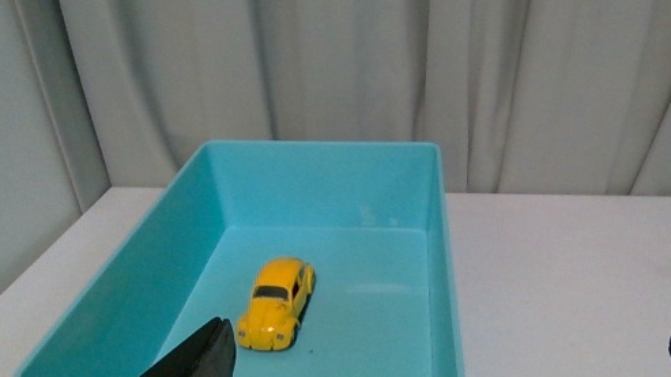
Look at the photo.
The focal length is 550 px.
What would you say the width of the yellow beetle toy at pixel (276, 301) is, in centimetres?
Just about 4.1 centimetres.
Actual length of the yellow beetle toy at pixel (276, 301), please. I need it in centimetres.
Maybe 8.3 centimetres.
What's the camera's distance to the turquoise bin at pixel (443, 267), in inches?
Looks like 14.7 inches.
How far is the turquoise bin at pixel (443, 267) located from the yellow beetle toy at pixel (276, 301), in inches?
About 5.4 inches.
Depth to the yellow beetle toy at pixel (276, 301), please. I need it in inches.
Around 16.6 inches.
